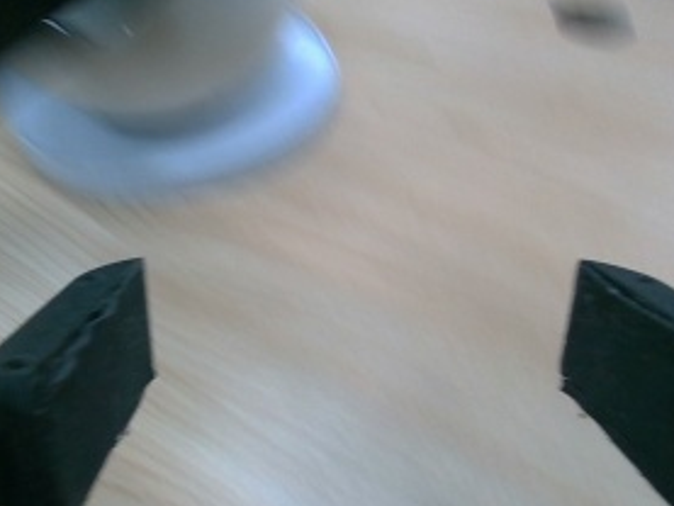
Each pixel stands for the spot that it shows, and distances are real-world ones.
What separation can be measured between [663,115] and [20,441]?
302 millimetres

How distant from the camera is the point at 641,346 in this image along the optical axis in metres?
0.080

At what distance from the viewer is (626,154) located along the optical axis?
249mm

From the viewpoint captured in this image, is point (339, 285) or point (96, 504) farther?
point (339, 285)

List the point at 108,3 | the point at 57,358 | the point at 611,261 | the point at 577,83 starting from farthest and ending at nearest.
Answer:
the point at 577,83 → the point at 611,261 → the point at 108,3 → the point at 57,358

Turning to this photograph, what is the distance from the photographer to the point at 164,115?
22.5 centimetres

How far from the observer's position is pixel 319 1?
0.344 meters

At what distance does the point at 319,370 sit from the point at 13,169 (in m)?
0.171

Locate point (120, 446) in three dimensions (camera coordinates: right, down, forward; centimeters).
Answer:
(-6.5, 5.8, 15.4)

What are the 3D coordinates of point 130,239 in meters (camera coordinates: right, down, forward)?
(-0.083, -0.005, 0.207)

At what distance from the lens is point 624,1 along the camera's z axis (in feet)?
1.141

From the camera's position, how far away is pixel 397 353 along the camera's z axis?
0.585 feet

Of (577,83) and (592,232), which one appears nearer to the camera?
(592,232)

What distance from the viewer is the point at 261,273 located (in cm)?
19.8

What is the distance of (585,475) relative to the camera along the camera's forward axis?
0.155 m

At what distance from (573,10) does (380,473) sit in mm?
316

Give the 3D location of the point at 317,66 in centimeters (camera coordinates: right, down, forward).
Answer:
(-1.0, -9.5, 27.1)

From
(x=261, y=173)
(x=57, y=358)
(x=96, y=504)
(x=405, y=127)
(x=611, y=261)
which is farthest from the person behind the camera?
(x=405, y=127)

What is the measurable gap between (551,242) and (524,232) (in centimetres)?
1.1

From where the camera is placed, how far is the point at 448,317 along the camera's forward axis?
18.8 cm

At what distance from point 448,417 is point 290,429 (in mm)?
49

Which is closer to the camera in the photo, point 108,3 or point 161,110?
point 108,3

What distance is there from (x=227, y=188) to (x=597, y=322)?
17.0 centimetres
